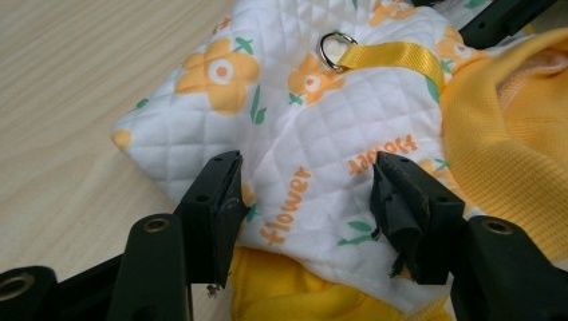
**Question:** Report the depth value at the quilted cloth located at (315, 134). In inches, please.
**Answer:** 4.2 inches

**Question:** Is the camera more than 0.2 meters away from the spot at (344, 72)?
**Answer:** No

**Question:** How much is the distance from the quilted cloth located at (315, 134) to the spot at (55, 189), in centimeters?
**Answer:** 10.9 centimeters

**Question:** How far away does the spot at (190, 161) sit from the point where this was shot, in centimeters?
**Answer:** 9.6 centimeters

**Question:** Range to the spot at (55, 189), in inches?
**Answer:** 4.7 inches

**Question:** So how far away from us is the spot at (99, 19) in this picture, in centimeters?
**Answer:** 17.0 centimeters

